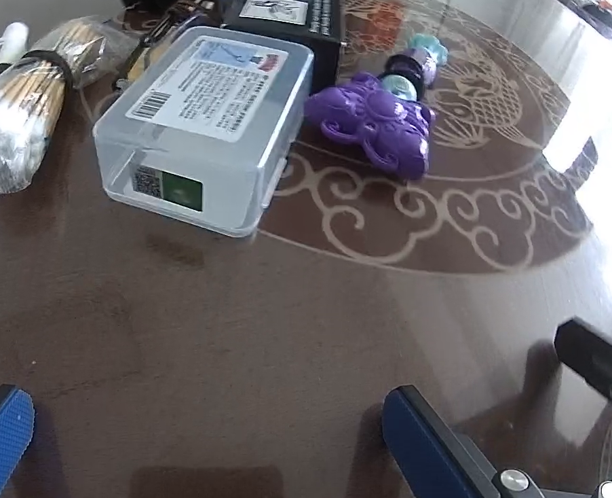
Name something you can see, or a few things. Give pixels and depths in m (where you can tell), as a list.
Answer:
- black box (283, 11): 0.189 m
- purple toy (378, 119): 0.171 m
- clear plastic box (208, 126)
- dark round table (215, 330): 0.125 m

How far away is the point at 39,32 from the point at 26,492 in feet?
0.916

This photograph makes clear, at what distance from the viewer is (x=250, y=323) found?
129mm

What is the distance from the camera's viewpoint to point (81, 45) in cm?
16.8

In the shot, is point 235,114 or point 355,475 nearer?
point 355,475

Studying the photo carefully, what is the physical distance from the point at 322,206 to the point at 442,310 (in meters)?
0.060

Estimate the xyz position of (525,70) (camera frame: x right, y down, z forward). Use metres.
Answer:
(0.198, -0.150, 0.302)

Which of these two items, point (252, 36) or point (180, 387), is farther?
point (252, 36)

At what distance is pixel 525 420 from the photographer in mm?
129

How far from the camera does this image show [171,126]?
12.5 centimetres

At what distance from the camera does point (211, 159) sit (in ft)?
0.392

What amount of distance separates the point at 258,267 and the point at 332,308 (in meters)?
0.029

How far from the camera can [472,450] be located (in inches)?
3.26

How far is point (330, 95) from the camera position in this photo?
171 millimetres

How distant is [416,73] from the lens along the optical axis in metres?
0.201

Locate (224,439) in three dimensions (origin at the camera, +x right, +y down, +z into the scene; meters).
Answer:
(-0.021, 0.053, 0.107)

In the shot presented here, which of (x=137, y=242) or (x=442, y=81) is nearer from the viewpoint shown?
(x=137, y=242)

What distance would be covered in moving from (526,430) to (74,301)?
0.539 feet
